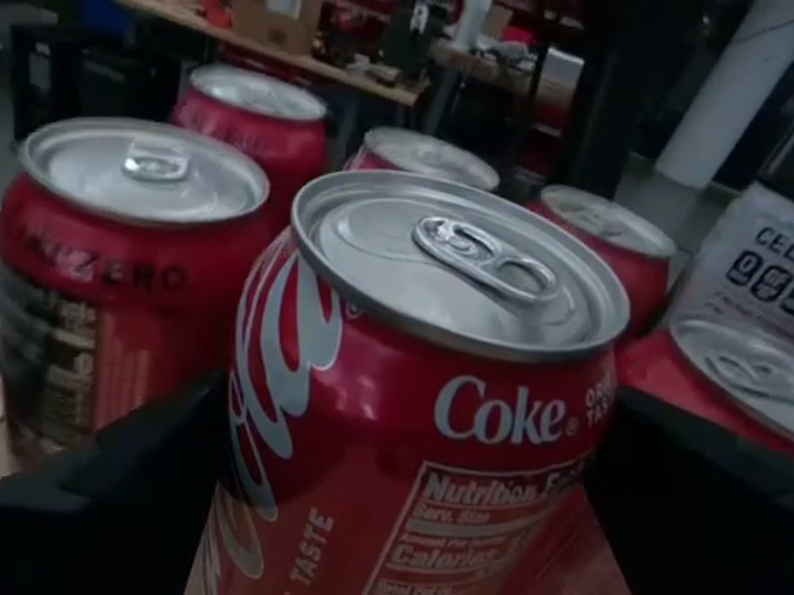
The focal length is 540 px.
Question: does the tool need to go right to center on the red Coke can at (619, 233)
Answer yes or no.
Answer: Yes

Question: Along the approach vector, what's the offset from the TCP to the red Coke can at (619, 233)? A rough figure will do.
Answer: About 10cm

Question: In its own camera frame, must the tool tip rise or drop to point straight at the red Coke can at (619, 233)?
Answer: Up

